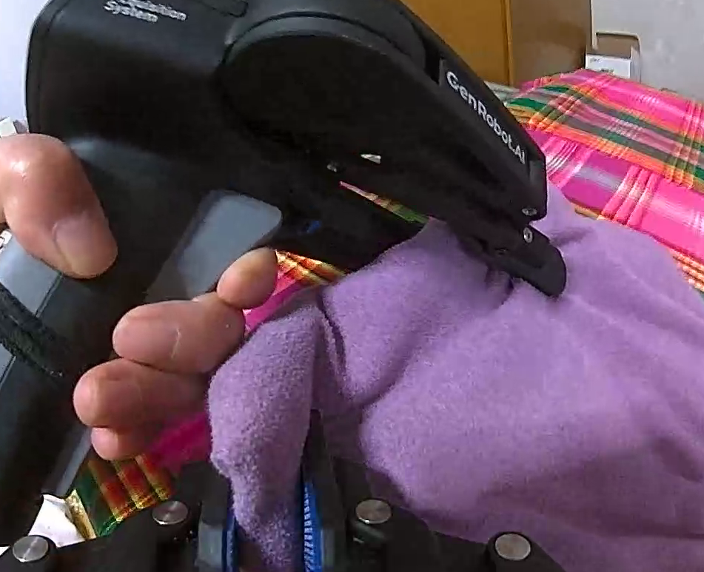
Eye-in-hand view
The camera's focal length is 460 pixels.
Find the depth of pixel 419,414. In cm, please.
12.9 centimetres
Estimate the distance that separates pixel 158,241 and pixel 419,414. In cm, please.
8.6 centimetres
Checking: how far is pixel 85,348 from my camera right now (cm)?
8.6 centimetres
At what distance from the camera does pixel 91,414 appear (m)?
0.080 metres
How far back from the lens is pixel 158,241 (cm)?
9.5 centimetres
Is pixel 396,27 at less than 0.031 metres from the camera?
no
